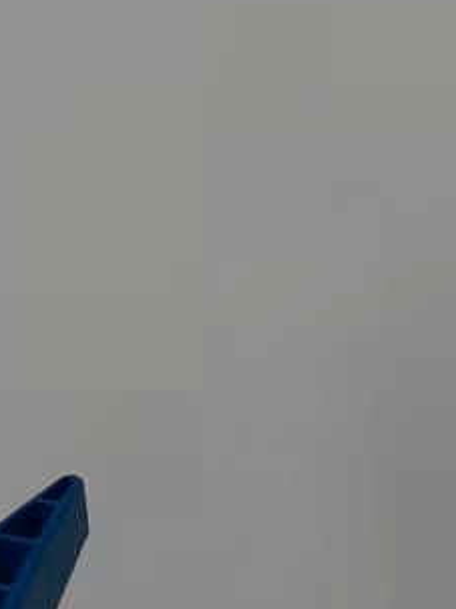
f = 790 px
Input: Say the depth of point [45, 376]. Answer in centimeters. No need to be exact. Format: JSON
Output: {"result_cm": 30}
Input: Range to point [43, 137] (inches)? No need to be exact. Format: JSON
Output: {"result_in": 11}
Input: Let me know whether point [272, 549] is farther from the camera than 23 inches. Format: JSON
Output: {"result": false}
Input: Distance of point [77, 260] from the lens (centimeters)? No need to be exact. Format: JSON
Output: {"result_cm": 28}
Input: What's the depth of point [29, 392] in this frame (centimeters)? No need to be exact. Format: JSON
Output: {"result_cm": 31}
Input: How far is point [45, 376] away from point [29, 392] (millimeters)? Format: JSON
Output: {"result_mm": 11}
